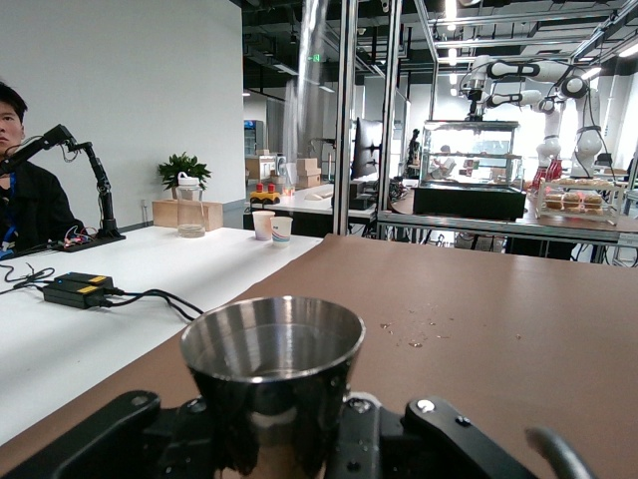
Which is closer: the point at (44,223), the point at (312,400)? The point at (312,400)
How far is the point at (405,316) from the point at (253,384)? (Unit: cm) 64.2 cm
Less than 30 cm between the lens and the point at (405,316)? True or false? False
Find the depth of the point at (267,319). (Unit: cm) 13.8 cm
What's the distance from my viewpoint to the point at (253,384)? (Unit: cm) 8.8 cm
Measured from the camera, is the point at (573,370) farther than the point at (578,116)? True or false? False
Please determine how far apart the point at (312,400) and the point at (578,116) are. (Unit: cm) 247.7 cm
